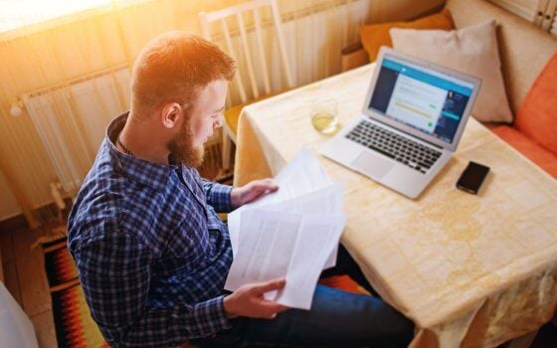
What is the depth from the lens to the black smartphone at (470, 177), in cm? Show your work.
Edge pixels: (480, 163), (464, 191)
True size across the view ≈ 8.9 cm
Size in the image = √((480 - 464)² + (191 - 163)²) = 32 px
Focal length ≈ 500 px
Depth = focal length × true size / size in the image = 500 × 8.9 / 32 = 139.1 cm
